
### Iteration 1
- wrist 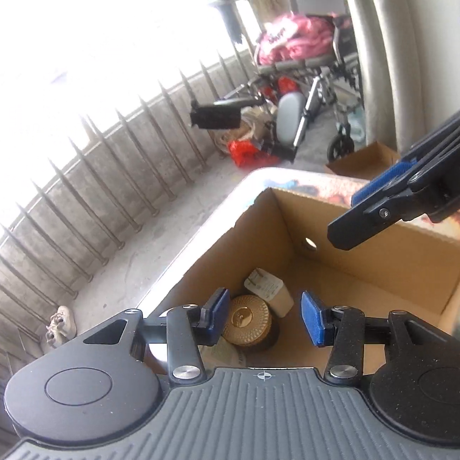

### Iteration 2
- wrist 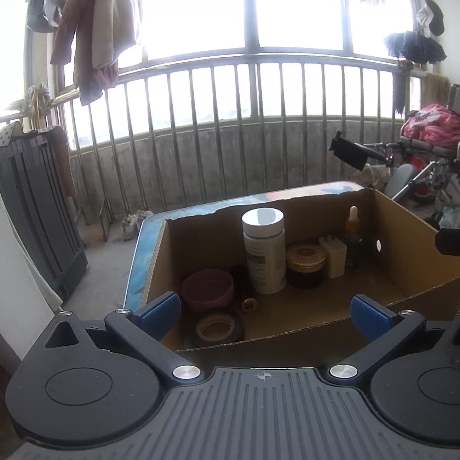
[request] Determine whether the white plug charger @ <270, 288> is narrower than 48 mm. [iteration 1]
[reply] yes
